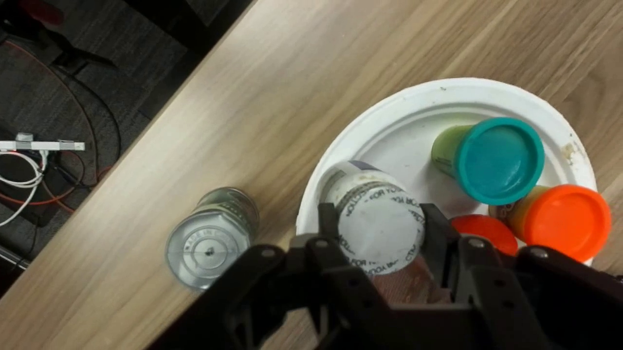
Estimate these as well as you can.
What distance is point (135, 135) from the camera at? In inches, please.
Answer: 49.8
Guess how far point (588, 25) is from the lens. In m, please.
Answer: 0.252
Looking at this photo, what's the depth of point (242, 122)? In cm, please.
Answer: 24.1
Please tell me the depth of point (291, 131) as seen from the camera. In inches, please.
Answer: 9.7
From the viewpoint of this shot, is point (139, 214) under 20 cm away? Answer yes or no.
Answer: No.
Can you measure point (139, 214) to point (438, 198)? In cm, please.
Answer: 21.0
